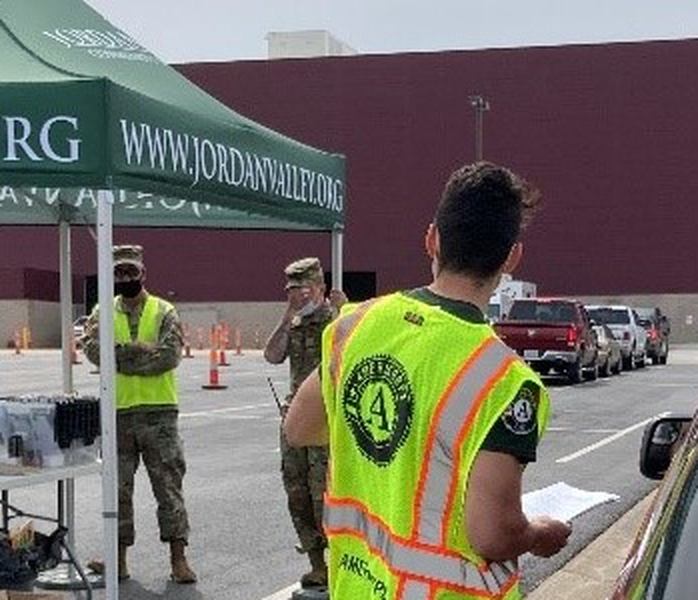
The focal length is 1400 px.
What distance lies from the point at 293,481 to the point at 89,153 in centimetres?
282

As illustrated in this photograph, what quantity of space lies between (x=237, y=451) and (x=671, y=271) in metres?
39.7

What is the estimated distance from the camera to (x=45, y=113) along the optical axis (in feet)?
18.3

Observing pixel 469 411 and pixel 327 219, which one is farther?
pixel 327 219

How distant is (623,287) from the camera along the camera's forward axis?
53504mm

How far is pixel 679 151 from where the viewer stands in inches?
2076

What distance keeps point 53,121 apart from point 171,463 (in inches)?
127

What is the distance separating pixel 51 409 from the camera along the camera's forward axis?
24.1 feet

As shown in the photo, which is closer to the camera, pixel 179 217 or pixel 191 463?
pixel 179 217

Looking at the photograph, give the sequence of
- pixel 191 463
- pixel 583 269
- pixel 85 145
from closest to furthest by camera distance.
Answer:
1. pixel 85 145
2. pixel 191 463
3. pixel 583 269

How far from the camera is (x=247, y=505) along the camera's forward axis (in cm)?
1158

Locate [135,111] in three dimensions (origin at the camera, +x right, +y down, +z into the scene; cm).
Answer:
(-85, -76, 576)

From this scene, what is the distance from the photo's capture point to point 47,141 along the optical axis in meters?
5.57

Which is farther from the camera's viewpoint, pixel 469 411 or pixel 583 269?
pixel 583 269

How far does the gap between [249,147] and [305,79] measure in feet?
166

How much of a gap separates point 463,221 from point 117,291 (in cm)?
639

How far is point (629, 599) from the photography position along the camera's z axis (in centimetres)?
159

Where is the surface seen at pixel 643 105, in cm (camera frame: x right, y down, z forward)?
(1120, -743, 5301)

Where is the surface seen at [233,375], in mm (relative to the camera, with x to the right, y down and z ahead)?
(-2642, 1732, 32446)

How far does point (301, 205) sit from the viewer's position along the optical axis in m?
7.44

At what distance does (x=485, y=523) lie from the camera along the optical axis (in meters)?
2.77

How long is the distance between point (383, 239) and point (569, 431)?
37.6 m

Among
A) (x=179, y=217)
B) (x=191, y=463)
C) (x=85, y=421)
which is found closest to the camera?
(x=85, y=421)
